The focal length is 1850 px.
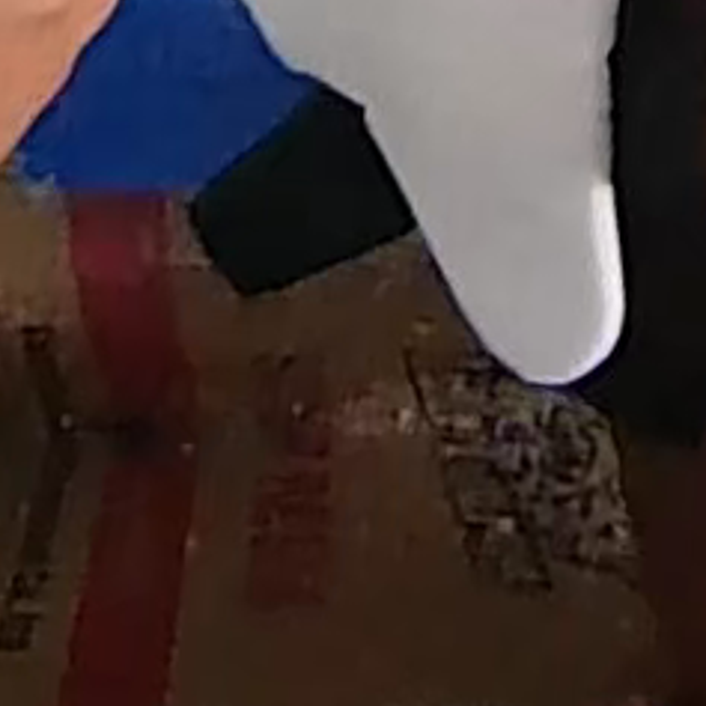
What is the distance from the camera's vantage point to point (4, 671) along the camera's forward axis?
521 millimetres

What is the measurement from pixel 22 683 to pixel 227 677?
5.7 cm

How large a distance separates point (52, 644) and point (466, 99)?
240 mm

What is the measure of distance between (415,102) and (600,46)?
0.047 meters

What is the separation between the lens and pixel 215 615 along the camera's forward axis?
0.536 meters

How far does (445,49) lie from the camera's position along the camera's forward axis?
0.355 meters

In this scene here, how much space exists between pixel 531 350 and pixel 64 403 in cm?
25.9

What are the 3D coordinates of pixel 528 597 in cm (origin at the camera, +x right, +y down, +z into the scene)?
(5.1, 7.1, 54.3)

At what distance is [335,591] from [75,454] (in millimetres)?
110

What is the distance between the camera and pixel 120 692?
0.514 m

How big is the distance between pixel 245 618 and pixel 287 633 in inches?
0.53

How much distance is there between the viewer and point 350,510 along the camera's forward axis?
1.885ft

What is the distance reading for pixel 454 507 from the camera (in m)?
0.575

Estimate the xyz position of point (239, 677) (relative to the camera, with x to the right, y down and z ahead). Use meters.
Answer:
(-0.031, 0.088, 0.514)

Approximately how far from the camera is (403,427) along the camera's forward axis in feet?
2.000

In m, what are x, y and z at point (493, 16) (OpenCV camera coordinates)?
(0.026, -0.063, 0.344)

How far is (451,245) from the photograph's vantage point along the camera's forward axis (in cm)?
37.6

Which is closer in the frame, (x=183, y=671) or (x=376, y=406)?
(x=183, y=671)

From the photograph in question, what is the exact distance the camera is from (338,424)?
1.994 ft
